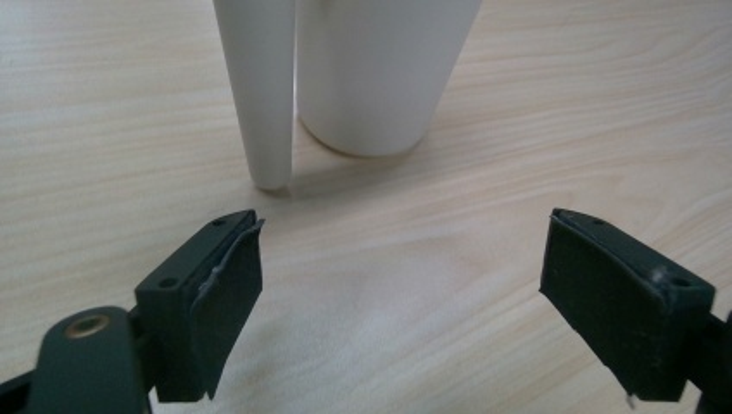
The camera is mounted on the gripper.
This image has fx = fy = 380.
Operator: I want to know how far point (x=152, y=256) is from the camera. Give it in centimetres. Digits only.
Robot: 14.0
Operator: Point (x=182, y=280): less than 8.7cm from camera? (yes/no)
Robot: yes
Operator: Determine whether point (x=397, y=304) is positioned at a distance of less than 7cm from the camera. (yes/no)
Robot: no
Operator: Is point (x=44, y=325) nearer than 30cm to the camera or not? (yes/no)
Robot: yes
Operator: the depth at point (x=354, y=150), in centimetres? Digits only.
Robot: 17.8
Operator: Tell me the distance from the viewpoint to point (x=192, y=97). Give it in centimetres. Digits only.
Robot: 19.0
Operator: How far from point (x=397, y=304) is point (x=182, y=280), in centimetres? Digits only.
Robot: 9.6
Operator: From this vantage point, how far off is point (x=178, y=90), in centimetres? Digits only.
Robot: 19.1
